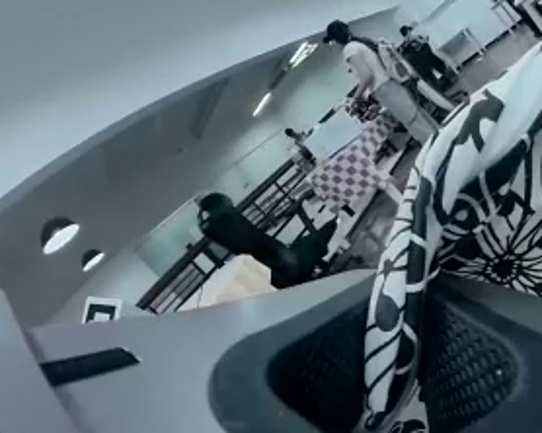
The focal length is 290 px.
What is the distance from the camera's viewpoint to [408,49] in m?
3.297

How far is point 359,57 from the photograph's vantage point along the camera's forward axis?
205.2cm

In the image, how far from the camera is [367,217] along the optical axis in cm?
320.6

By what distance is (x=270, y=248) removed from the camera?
188.9cm

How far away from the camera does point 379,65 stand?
2019 mm

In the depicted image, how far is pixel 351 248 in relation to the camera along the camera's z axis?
2.876 m
